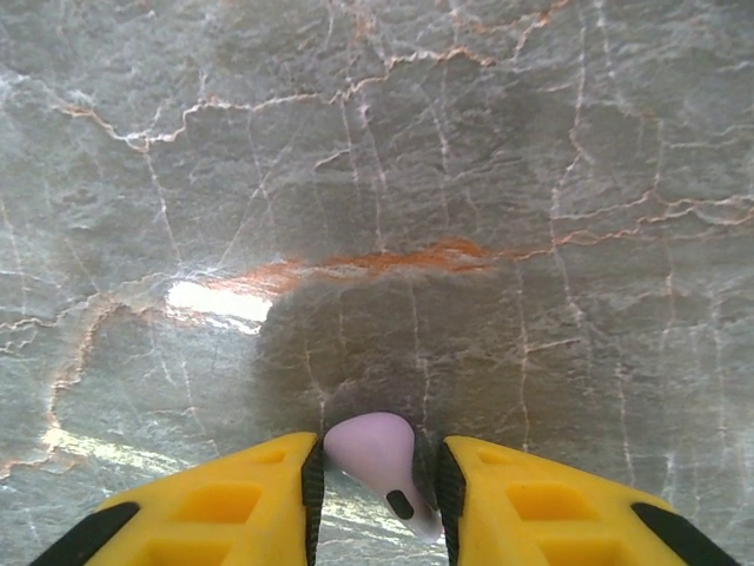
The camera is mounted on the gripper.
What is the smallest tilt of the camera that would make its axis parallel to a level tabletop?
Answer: 71°
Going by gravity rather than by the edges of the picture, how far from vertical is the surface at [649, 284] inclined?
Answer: 90°
